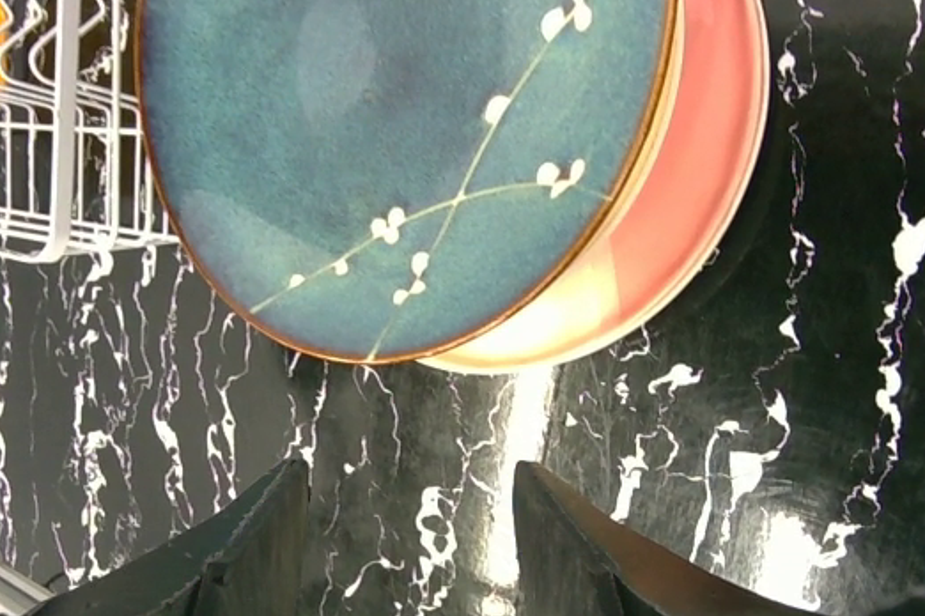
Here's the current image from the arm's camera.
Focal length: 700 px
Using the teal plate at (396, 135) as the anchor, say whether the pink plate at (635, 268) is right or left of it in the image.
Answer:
right
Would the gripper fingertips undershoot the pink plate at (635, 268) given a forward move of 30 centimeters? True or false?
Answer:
false
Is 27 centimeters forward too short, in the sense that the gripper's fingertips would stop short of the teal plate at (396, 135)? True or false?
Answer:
false
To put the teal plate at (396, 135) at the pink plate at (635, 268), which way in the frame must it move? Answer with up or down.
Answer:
down
